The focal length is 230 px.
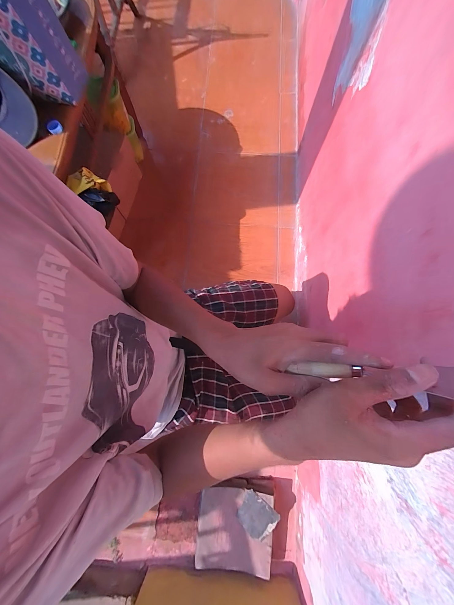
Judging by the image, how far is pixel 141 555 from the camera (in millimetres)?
777

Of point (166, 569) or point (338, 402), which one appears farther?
point (166, 569)

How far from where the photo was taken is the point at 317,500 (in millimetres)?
637

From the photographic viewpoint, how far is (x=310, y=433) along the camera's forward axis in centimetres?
19.8

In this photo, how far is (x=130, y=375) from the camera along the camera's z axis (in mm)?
357

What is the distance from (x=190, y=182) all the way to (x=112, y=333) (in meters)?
1.091

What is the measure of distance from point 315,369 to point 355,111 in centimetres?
67.4

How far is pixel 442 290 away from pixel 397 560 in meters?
0.389

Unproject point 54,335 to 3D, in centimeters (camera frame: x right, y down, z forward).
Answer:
(-16.8, 3.2, 22.7)

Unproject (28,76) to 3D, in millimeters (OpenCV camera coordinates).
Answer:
(-471, -536, 550)

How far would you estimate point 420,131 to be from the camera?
0.349 metres

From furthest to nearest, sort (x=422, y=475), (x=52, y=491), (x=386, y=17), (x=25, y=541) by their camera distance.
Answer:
(x=386, y=17), (x=422, y=475), (x=52, y=491), (x=25, y=541)

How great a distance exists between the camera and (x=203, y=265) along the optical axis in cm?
102.3

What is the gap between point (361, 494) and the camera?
432mm

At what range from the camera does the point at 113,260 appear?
1.020 ft

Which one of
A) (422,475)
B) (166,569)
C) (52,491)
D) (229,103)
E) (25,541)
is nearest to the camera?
(25,541)

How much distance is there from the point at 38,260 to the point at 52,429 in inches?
6.31

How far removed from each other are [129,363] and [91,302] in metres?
0.125

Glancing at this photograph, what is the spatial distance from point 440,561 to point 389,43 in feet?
2.679

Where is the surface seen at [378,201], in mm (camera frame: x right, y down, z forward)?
(293, -195, 448)

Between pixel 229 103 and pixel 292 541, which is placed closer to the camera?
pixel 292 541

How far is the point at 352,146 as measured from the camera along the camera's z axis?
590 millimetres

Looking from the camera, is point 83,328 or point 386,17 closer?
point 83,328
